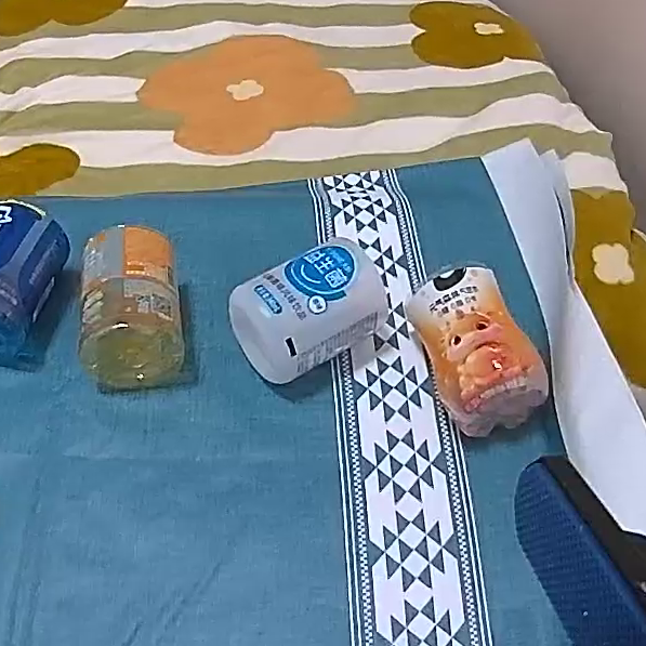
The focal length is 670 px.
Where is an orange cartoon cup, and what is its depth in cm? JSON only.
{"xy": [489, 373], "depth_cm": 32.0}
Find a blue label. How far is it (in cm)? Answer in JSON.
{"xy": [8, 222], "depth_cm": 39.2}
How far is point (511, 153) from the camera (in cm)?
50.2
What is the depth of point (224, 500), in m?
0.339
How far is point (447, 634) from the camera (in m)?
0.283
